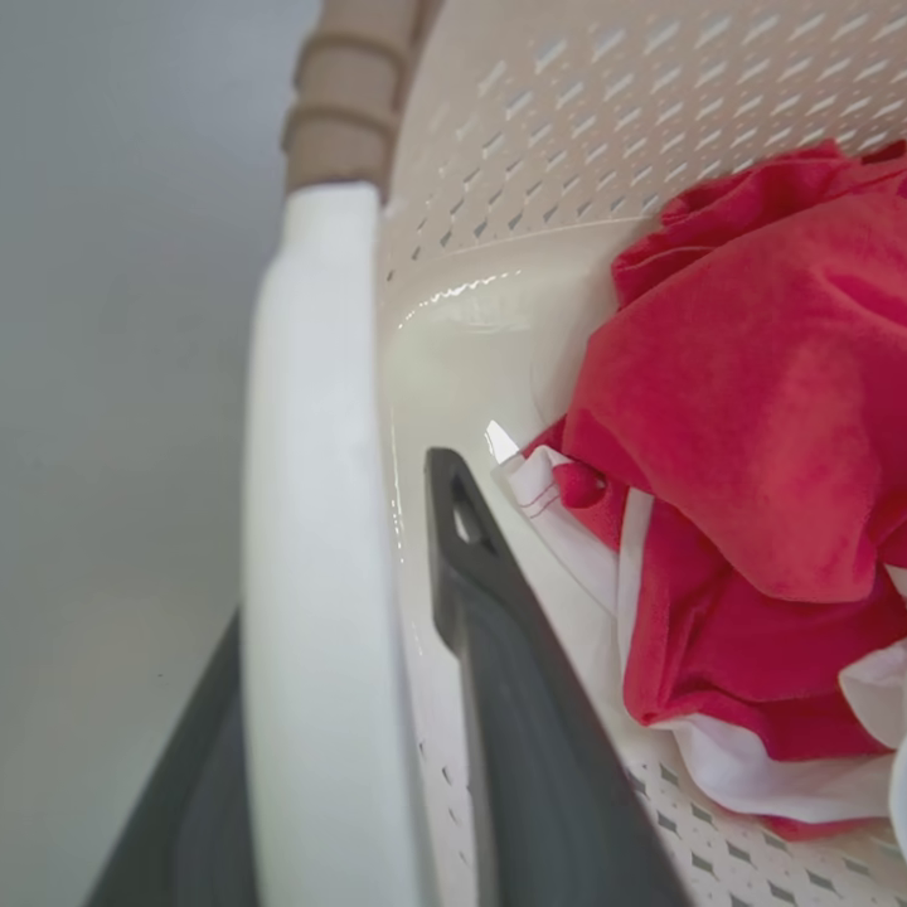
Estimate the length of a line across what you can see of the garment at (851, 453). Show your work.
Real span ≈ 17.9 cm
Endpoints: (851, 159), (851, 818)
Span in pixels = 818 - 159 = 659 px
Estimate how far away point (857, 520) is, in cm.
13.7
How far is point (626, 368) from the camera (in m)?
0.155
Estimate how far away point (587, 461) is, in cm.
17.0
